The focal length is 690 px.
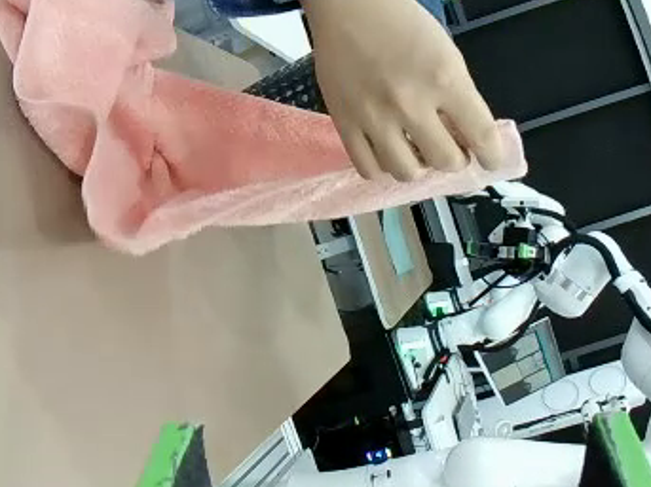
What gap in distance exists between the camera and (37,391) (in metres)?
0.502

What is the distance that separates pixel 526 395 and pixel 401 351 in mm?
1385

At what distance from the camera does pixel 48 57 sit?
0.607m

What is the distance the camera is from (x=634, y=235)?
167.84 inches

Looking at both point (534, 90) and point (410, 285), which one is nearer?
point (410, 285)

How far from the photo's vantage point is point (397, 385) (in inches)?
88.06

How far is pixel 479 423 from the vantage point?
2852 mm

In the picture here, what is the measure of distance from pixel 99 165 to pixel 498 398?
2888 mm

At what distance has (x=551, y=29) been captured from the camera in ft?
13.793

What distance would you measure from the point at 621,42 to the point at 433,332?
9.527 feet

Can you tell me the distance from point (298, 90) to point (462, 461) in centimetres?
60.2

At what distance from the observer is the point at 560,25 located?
4.179m

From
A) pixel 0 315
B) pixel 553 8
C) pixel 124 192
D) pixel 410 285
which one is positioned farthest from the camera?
pixel 553 8

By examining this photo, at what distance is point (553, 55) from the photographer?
4223mm

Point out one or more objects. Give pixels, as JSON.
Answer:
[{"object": "towel", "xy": [213, 156]}]

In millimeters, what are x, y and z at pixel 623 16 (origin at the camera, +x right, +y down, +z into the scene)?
(1927, -1508, 4049)

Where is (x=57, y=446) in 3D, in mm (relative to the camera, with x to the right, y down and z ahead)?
(-214, 158, 501)

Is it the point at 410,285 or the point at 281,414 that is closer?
the point at 281,414
